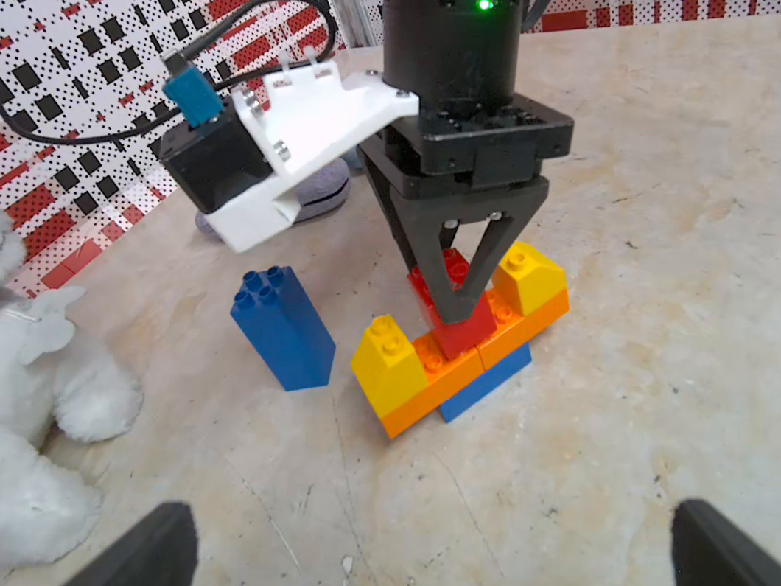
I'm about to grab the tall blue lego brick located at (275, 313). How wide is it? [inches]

Approx. 1.7 in

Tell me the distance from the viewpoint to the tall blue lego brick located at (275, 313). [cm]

Approx. 29.6 cm

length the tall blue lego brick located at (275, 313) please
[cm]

Approx. 8.6 cm

